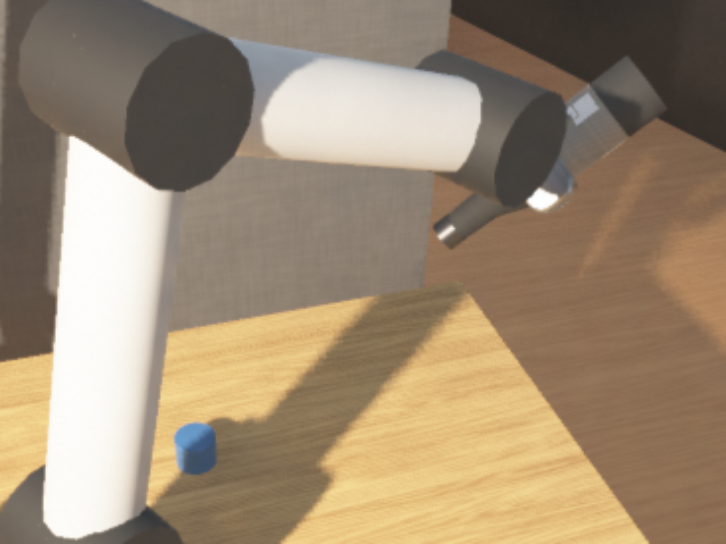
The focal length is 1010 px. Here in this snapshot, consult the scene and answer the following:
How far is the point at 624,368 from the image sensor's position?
2191 mm

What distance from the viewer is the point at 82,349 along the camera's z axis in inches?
22.84

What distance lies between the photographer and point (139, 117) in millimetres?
496

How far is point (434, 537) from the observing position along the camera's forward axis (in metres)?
0.855

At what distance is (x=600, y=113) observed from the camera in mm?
885

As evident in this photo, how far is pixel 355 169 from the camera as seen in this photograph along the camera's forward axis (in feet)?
3.855

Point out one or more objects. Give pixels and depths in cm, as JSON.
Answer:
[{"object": "cylinder", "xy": [196, 448], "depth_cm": 88.8}]

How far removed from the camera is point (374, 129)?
0.620m

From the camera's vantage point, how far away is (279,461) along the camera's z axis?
919mm
